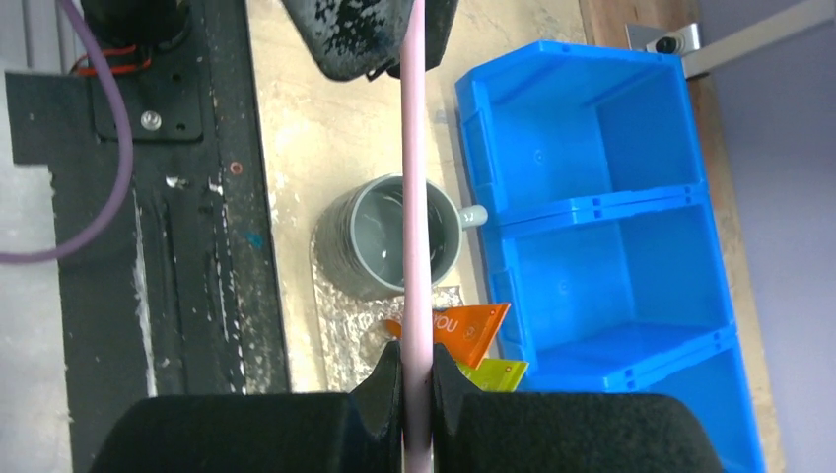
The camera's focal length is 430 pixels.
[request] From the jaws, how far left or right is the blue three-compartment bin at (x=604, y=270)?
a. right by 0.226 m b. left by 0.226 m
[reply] a. right by 0.226 m
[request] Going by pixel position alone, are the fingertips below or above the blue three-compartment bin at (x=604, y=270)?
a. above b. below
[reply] b. below
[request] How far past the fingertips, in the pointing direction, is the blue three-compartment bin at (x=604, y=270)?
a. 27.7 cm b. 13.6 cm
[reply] a. 27.7 cm
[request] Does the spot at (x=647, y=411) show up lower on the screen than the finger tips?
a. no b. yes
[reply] b. yes
